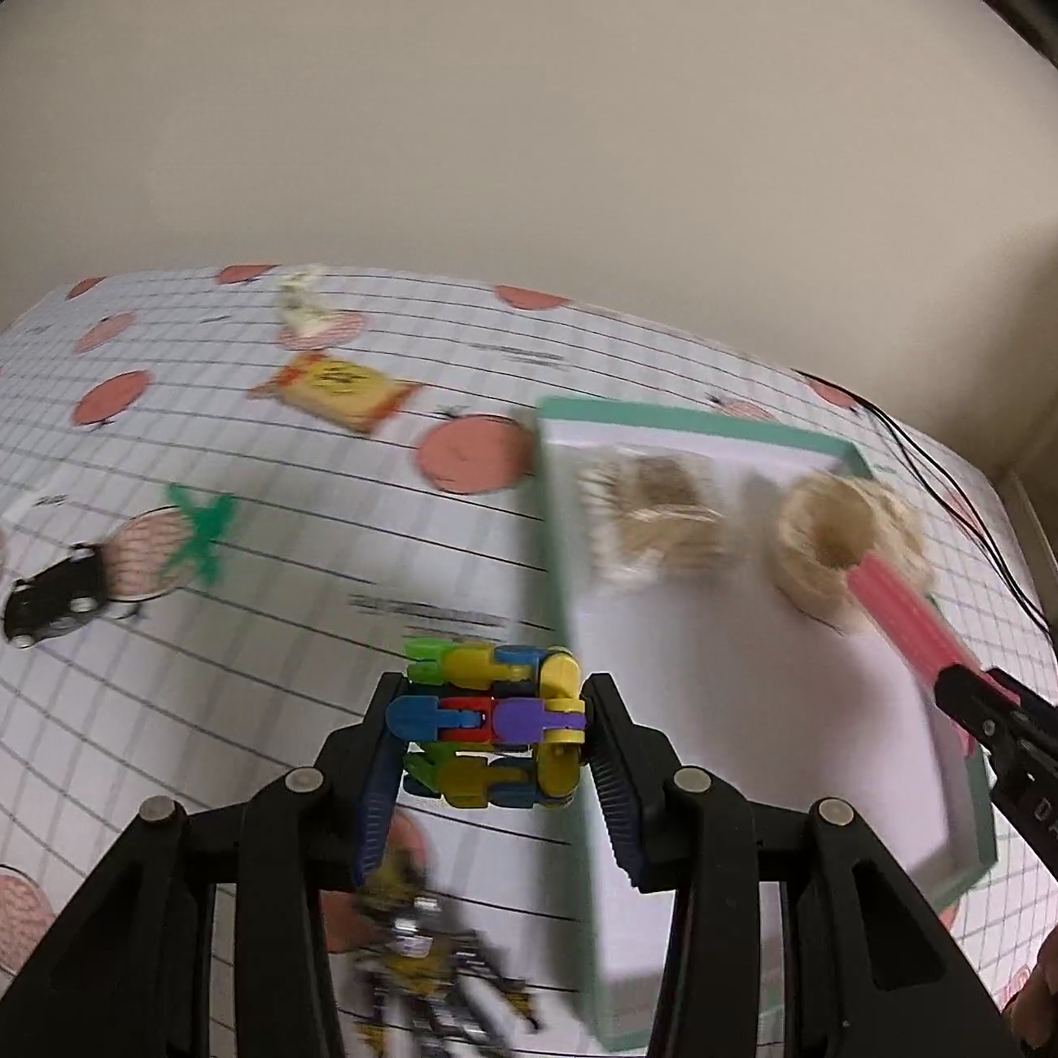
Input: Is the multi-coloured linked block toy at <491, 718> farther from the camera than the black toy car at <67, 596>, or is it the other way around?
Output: The black toy car sits farther back.
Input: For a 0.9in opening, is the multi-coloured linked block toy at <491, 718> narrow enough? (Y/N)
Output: N
